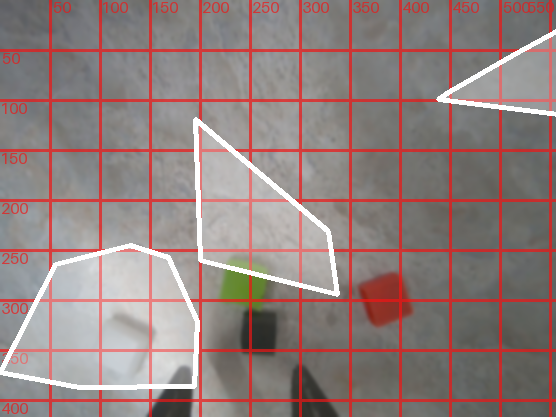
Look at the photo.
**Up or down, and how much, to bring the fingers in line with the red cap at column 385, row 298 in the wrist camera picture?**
up: 1.9cm

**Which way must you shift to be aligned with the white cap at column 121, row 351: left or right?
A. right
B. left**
B

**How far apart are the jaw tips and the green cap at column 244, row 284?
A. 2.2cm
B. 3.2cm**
B

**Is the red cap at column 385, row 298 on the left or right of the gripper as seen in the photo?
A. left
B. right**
B

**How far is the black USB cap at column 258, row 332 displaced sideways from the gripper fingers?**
right: 0.7cm

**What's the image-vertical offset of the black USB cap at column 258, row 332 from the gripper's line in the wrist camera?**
up: 0.6cm

